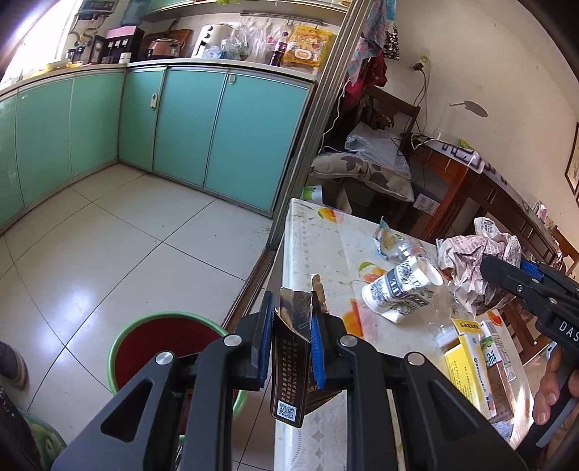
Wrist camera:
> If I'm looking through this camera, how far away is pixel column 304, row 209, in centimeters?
40.3 cm
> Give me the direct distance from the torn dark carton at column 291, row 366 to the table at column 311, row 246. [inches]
9.2 in
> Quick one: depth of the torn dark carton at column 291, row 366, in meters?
0.093 m
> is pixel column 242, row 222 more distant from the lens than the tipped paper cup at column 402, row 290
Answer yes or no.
yes
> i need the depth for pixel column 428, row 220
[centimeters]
114.8 cm
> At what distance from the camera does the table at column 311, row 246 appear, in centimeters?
31.9 cm
